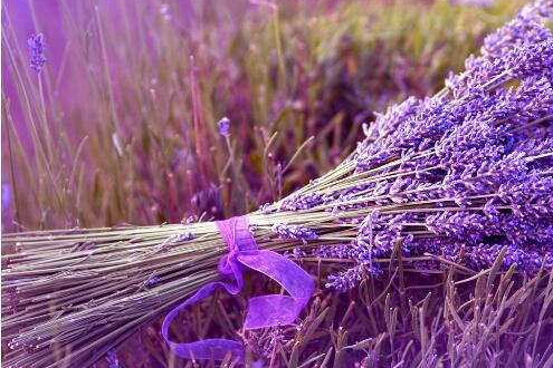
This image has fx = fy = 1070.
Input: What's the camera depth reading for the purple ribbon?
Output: 0.825 m.
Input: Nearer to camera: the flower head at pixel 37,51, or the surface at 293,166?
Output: The flower head at pixel 37,51.
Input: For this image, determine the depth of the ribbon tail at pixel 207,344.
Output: 0.820 m.
